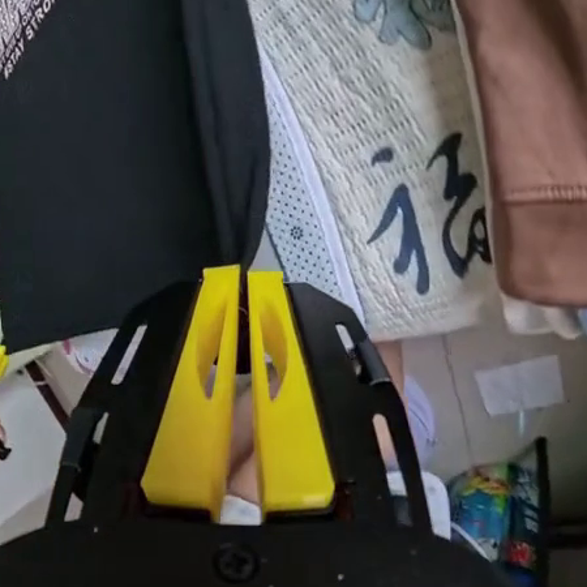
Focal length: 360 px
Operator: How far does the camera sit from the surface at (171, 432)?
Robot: Roughly 6.7 centimetres
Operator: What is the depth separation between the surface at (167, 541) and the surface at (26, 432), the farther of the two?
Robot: Roughly 189.6 centimetres
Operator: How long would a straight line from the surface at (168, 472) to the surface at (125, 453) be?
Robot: Roughly 1.0 centimetres
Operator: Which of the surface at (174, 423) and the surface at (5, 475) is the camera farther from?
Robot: The surface at (5, 475)
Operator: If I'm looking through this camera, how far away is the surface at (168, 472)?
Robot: Roughly 6.0 centimetres
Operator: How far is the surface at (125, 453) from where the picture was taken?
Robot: Roughly 6.2 centimetres
